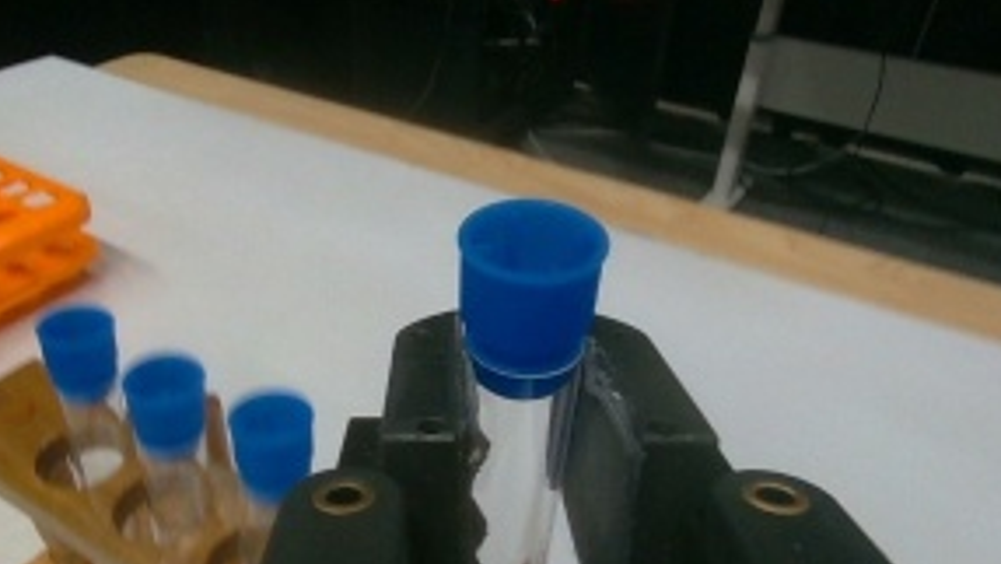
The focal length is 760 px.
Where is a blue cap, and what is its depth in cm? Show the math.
Pixel: (537, 243)
Edges: (533, 201), (533, 394)
Apparent size = 394 - 201 = 193 px
Real size: about 2.1 cm
Depth = focal length * real size / apparent size = 760 * 2.1 / 193 = 8.3 cm
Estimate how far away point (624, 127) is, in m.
1.819
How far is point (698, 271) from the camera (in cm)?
41.8
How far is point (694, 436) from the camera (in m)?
0.076
